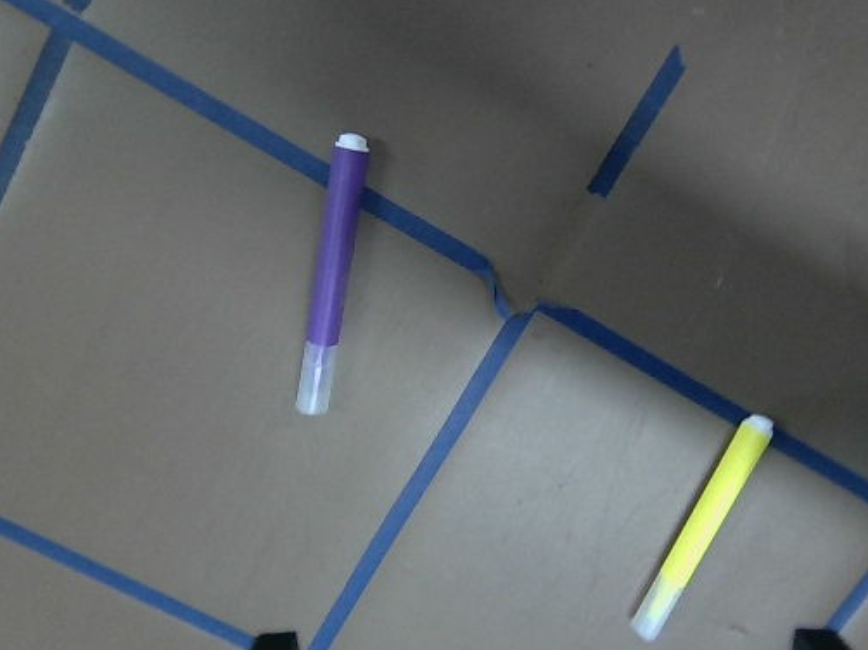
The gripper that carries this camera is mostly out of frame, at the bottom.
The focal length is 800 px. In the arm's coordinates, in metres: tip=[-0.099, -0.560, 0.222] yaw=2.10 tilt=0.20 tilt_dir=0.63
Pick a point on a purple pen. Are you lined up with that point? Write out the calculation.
Purple pen: at (350, 154)
Going straight down, the gripper lands at: (502, 327)
Offset right in the picture ~ -0.066 m
Offset up in the picture ~ 0.081 m
Picture right, in the arm's axes = (cos(yaw), sin(yaw)) = (cos(2.10), sin(2.10)) = (-0.505, 0.863)
Picture up, in the arm's axes = (-sin(yaw), cos(yaw)) = (-0.863, -0.505)
Move = offset right * picture right + offset up * picture up = -0.066 * (-0.505, 0.863) + 0.081 * (-0.863, -0.505) = (-0.037, -0.098) m
Goal = tip + move = (-0.099, -0.560) + (-0.037, -0.098) = (-0.136, -0.658) m
Length of the move = sqrt((-0.037)**2 + (-0.098)**2) = 0.105 m
Lined up (within 0.02 m)? 0.105 >= 0.02, so no
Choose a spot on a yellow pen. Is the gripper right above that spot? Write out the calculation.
Yellow pen: at (749, 443)
Going straight down, the gripper lands at: (502, 327)
Offset right in the picture ~ 0.121 m
Offset up in the picture ~ -0.059 m
Picture right, in the arm's axes = (cos(yaw), sin(yaw)) = (cos(2.10), sin(2.10)) = (-0.505, 0.863)
Picture up, in the arm's axes = (-sin(yaw), cos(yaw)) = (-0.863, -0.505)
Move = offset right * picture right + offset up * picture up = 0.121 * (-0.505, 0.863) + (-0.059) * (-0.863, -0.505) = (-0.010, 0.134) m
Goal = tip + move = (-0.099, -0.560) + (-0.010, 0.134) = (-0.109, -0.426) m
Length of the move = sqrt((-0.010)**2 + 0.134**2) = 0.134 m
Lined up (within 0.02 m)? 0.134 >= 0.02, so no
